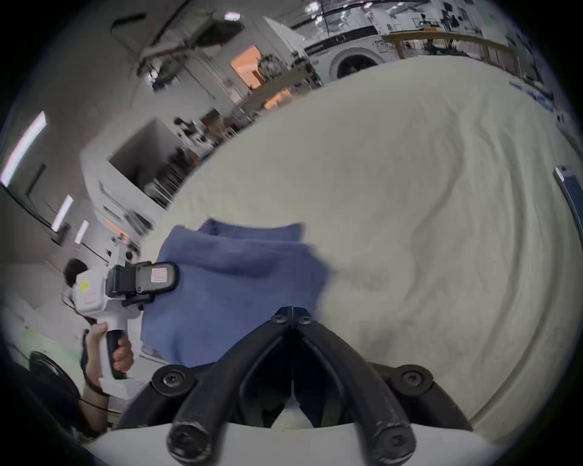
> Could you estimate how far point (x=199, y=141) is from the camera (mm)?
3159 mm
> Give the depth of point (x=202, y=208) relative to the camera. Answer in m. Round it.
0.46 m
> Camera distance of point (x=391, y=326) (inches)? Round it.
4 in
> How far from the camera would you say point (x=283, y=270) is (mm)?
142 mm
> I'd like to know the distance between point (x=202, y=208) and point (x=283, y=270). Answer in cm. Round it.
42 cm
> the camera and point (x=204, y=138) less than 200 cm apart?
no
